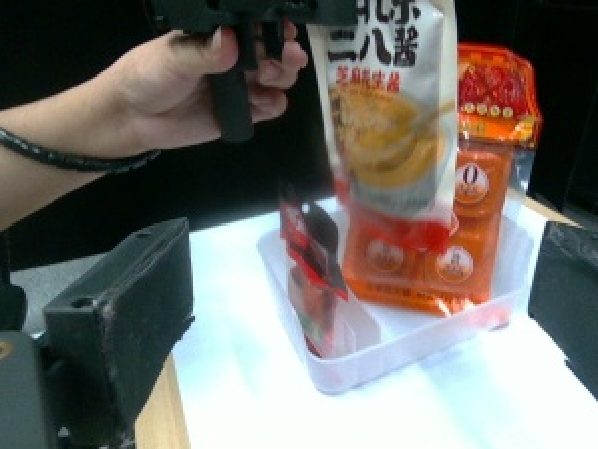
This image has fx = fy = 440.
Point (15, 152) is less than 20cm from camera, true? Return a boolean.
false
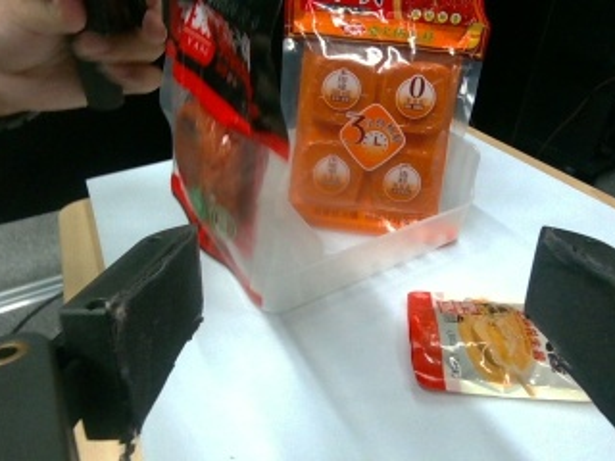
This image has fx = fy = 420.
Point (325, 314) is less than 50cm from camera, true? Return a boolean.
true
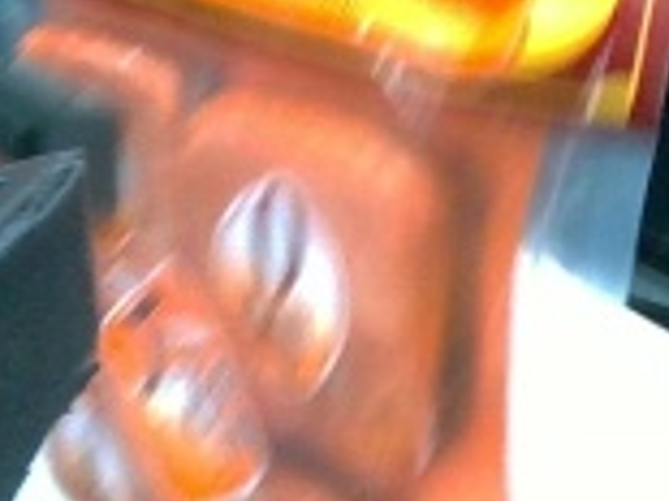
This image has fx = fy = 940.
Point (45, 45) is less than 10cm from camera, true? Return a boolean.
false
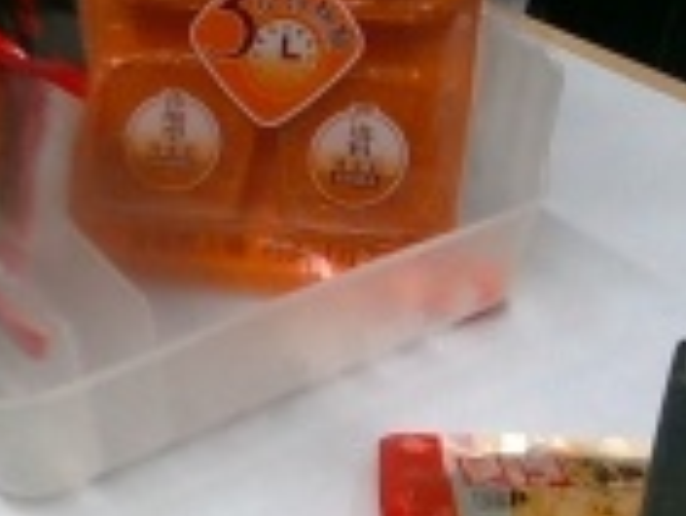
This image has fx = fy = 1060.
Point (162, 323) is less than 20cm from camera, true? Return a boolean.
false
